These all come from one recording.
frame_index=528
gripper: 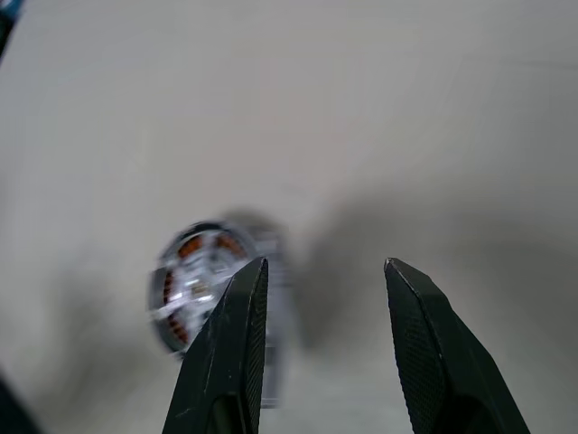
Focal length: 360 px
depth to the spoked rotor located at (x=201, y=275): 0.193 m
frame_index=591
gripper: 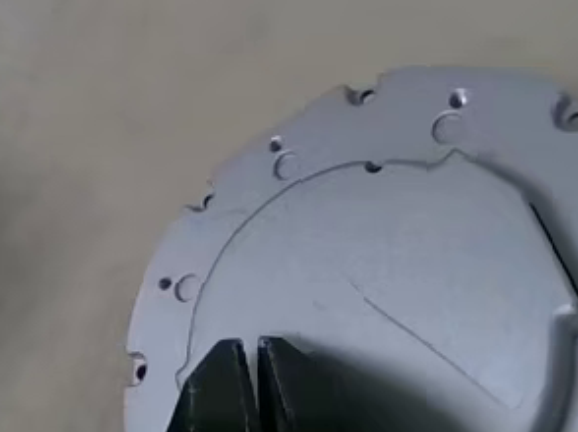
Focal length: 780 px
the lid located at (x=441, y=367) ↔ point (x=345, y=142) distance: 0.037 m
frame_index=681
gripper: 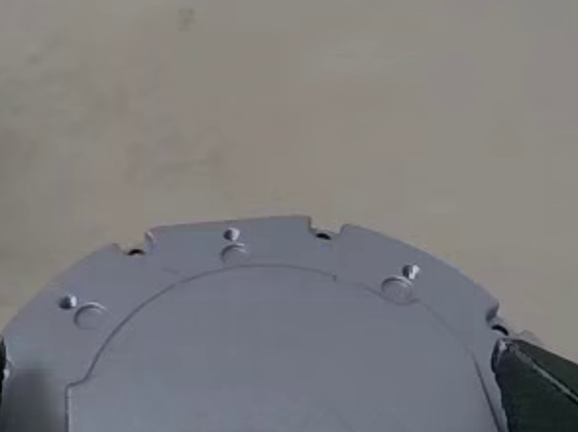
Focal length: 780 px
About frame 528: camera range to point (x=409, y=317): 0.081 m
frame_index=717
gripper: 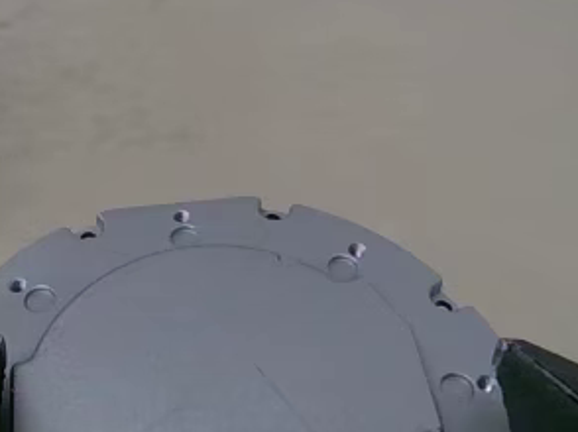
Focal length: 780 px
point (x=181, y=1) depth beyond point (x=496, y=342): 0.133 m
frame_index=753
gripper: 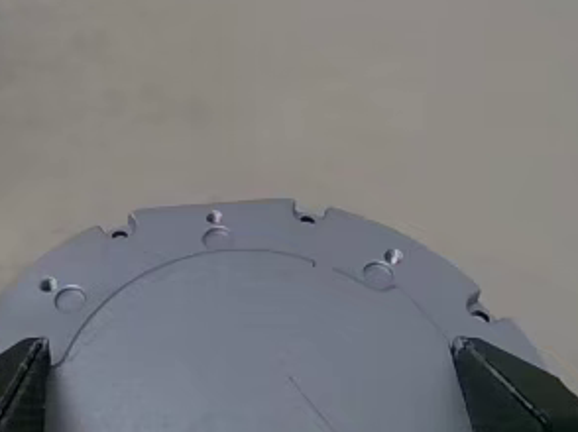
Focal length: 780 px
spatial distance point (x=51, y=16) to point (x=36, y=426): 0.154 m
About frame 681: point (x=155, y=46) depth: 0.239 m
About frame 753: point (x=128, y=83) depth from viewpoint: 0.196 m
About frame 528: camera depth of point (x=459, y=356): 0.065 m
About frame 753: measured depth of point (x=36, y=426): 0.089 m
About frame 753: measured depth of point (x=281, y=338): 0.105 m
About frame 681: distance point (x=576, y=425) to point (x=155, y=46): 0.185 m
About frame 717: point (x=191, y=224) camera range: 0.120 m
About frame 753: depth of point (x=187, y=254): 0.115 m
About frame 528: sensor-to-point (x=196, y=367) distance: 0.065 m
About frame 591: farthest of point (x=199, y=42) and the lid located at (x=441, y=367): point (x=199, y=42)
